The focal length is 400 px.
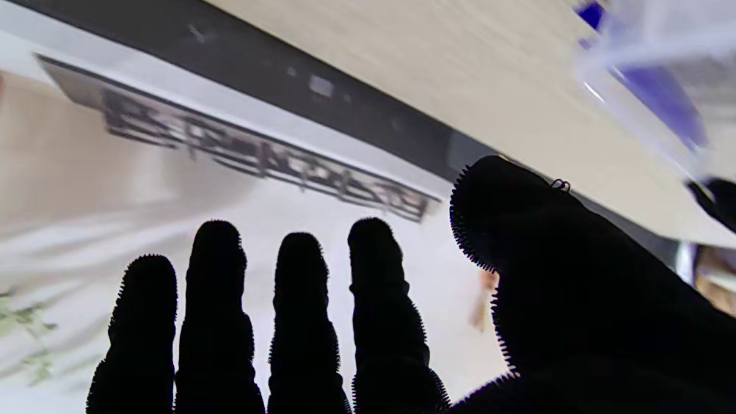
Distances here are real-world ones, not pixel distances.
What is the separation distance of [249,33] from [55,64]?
0.17 metres

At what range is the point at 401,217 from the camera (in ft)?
1.76

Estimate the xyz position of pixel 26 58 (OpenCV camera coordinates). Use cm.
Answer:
(-25.8, -11.3, 26.8)

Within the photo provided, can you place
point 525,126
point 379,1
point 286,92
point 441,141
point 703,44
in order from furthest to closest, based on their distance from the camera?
1. point 441,141
2. point 525,126
3. point 286,92
4. point 379,1
5. point 703,44

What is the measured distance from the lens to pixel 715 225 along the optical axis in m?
0.72

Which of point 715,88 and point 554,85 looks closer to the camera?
point 715,88

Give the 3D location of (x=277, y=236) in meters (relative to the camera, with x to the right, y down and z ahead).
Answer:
(-0.096, 0.031, 0.414)

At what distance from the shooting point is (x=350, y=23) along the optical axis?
0.34 m

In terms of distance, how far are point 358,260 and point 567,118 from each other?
1.242ft

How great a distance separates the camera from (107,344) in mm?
306

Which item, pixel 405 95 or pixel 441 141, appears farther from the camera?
pixel 441 141

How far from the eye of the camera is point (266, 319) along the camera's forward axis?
0.41 meters

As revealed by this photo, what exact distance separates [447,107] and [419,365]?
0.41 m

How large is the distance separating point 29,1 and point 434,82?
1.169ft

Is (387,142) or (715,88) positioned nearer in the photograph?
(715,88)

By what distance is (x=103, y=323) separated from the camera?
305 mm

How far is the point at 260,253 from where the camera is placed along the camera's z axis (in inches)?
15.83

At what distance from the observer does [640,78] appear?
246 mm

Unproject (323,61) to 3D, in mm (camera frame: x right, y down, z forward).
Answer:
(-49, -158, 428)

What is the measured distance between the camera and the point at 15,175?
0.27m

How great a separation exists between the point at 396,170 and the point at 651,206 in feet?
1.49

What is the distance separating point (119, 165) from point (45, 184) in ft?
0.18

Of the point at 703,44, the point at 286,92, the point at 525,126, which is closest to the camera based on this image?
the point at 703,44
